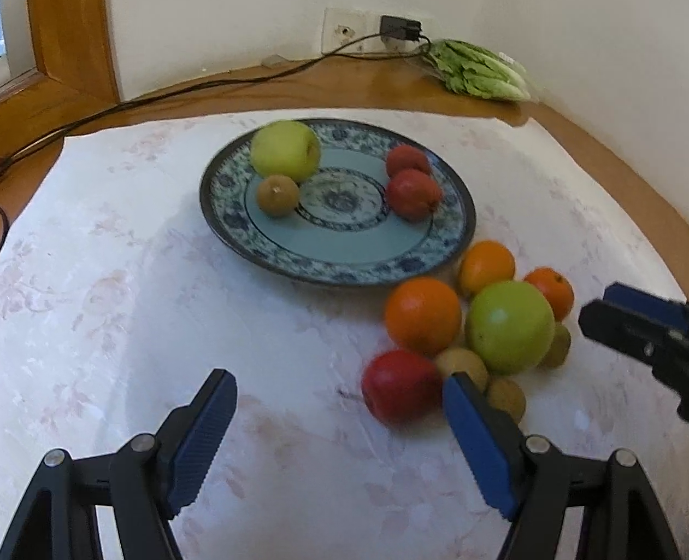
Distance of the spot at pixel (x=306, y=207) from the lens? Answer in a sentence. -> The depth of the spot at pixel (x=306, y=207) is 20.3 cm.
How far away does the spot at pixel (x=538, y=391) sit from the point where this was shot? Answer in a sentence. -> The camera sees the spot at pixel (x=538, y=391) at a depth of 14.8 cm.
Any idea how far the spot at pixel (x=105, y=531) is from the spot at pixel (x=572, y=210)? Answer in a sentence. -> The distance from the spot at pixel (x=105, y=531) to the spot at pixel (x=572, y=210) is 40.4 cm.
